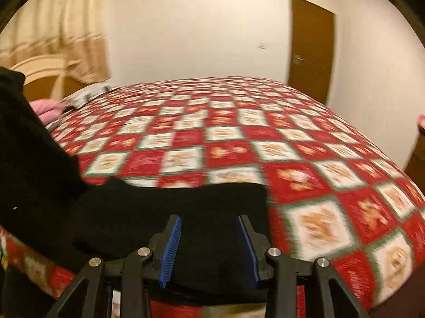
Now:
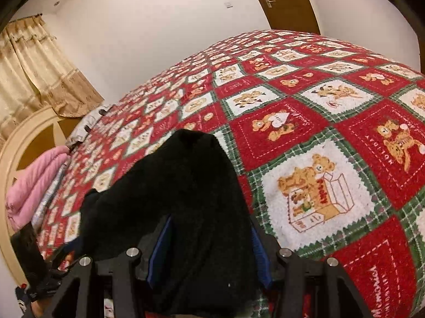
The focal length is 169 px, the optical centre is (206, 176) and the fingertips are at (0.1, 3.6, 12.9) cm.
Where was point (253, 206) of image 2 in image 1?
[280, 228]
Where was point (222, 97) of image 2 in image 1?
[250, 138]
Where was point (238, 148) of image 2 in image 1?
[270, 187]
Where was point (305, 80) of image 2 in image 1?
[317, 152]
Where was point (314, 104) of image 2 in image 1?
[324, 175]
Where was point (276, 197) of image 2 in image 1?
[297, 226]
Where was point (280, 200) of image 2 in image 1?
[300, 228]
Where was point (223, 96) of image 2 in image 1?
[251, 137]
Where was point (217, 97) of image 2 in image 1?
[245, 135]
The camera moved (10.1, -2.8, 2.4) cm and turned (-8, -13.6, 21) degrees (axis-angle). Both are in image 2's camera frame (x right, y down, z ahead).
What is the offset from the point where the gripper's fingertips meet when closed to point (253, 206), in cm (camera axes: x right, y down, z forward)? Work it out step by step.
In image 1: (280, 228)
Lens distortion: too large to triangulate
Estimated depth ≈ 12.5 cm
Right of the camera = (x - centre x) × depth / focal length = (253 - 206) × 12.5 / 169 = 3.5 cm
Down from the camera = (y - centre y) × depth / focal length = (206 - 176) × 12.5 / 169 = 2.2 cm
Offset = (right, down, depth) - fingertips = (3.5, 2.2, 12.5) - (0.1, 3.6, 12.9) = (3.4, -1.4, -0.4) cm
Is that point where the fingertips would close? maybe
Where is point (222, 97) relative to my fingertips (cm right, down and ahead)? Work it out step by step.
In image 1: (250, 138)
Lens distortion: small
Without the rotation = (250, 138) rotated by (8, 13.6, -21) degrees = (275, 85)
Parallax in x = 275 - 222 = 53 px
Pixels from centre = 275 - 206 = 69 px
Depth = (focal length × move right - pixels from centre × move ahead) / parallax = (169 × 10.1 - 69 × 2.4) / 53 = (1706.9 - 165.6) / 53 = 1541.3 / 53 = 29.1 cm
Right of the camera ≈ 2.9 cm
Down from the camera ≈ -14.7 cm
Offset = (right, down, depth) - fingertips = (2.9, -14.7, 29.1) - (0.1, 3.6, 12.9) = (2.8, -18.3, 16.2) cm
Is that point where the fingertips would close? no
